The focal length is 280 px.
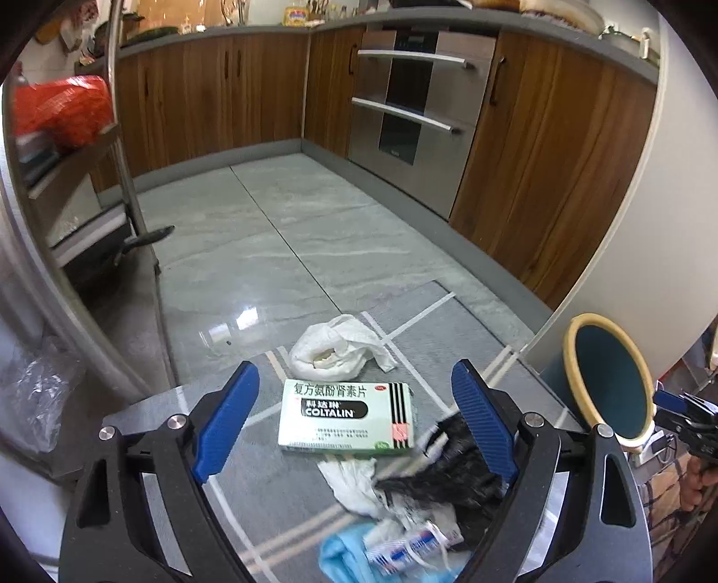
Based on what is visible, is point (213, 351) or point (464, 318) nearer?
point (464, 318)

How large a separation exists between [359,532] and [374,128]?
1119 mm

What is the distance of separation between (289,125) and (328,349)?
4.802 feet

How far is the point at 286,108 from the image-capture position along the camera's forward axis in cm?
120.8

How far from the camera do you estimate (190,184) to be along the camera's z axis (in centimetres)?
108.9

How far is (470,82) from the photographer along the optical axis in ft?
1.732

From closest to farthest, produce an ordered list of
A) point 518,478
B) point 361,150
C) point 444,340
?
point 518,478 < point 444,340 < point 361,150

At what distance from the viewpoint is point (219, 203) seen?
971 mm

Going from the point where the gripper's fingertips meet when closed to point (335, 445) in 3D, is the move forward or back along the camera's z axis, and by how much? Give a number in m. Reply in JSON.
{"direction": "forward", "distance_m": 0.089}

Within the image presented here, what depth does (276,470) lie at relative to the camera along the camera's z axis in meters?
0.208

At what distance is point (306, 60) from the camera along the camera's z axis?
1.046 meters

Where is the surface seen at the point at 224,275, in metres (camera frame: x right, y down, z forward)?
(-0.359, -0.053, 0.695)

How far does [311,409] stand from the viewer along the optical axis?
0.790 ft

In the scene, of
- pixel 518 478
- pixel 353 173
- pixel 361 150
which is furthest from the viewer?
pixel 353 173

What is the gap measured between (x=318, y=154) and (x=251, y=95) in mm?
495

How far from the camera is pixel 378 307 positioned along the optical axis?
36.5 cm

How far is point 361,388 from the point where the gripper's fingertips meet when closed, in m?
0.146

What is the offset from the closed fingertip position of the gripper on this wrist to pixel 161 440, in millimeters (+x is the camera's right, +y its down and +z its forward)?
(-54, 6, -76)

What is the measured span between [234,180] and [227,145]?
26.1cm

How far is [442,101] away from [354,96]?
461 mm

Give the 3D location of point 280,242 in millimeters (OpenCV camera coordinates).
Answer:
(-233, -161, 824)

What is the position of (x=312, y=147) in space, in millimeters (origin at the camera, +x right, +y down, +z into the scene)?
(-236, -803, 1343)

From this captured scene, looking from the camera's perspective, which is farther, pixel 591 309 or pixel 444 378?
pixel 591 309

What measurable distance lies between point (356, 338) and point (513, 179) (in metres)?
0.589

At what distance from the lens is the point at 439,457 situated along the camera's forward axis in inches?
6.89

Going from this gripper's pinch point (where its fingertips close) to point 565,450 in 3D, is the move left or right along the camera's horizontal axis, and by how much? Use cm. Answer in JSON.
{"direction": "right", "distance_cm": 6.2}
